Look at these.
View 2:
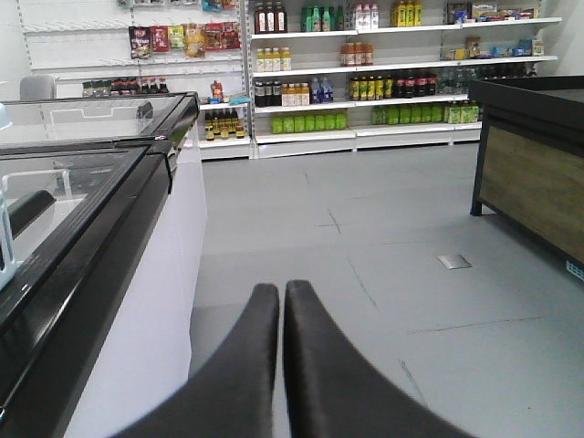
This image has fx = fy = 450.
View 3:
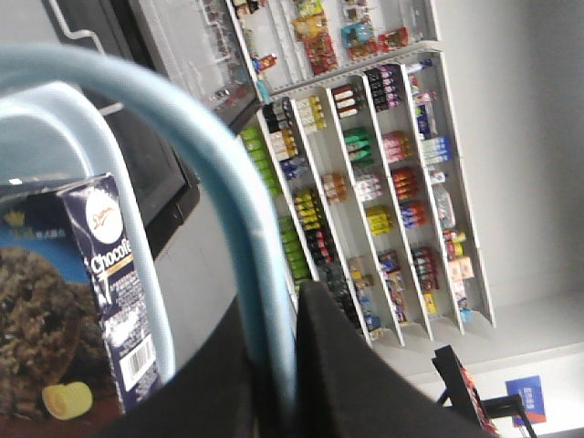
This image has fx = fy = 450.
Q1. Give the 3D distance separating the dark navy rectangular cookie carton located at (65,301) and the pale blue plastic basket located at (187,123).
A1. 0.16 m.

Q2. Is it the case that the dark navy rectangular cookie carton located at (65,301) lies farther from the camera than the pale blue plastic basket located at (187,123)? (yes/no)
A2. Yes.

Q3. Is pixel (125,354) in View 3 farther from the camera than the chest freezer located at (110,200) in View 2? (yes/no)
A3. No.

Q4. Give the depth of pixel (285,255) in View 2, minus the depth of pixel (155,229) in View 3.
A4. 1.58 m.

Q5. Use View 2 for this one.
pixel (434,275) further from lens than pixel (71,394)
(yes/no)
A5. Yes.

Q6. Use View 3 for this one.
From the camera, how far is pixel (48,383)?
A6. 0.21 m.

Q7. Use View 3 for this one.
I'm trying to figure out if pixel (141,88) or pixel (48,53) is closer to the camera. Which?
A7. Pixel (141,88).

